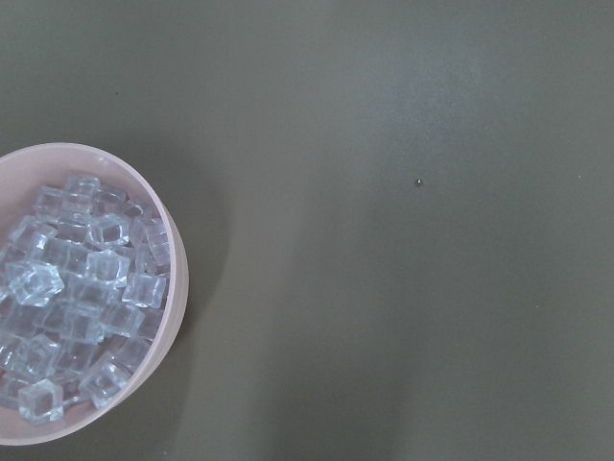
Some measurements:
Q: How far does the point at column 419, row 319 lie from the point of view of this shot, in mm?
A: about 346 millimetres
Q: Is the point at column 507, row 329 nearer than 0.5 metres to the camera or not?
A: yes
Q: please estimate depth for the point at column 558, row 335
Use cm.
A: about 32.9 centimetres
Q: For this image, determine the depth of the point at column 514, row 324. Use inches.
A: about 13.2 inches
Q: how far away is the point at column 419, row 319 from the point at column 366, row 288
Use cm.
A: about 4.8 centimetres
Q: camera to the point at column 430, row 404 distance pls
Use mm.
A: about 331 millimetres
